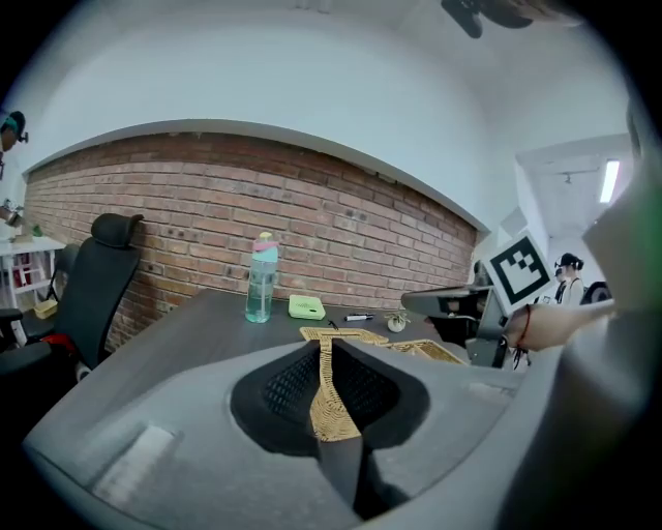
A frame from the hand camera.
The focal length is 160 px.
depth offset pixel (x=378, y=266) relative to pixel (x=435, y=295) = 61.3 centimetres
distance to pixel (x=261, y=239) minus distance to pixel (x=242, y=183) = -15.0 centimetres
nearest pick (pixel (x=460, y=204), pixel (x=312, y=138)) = pixel (x=312, y=138)
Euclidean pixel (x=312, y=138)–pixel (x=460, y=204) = 87.4 centimetres
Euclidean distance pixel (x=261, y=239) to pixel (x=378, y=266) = 57.9 centimetres
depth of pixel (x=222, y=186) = 55.3 centimetres
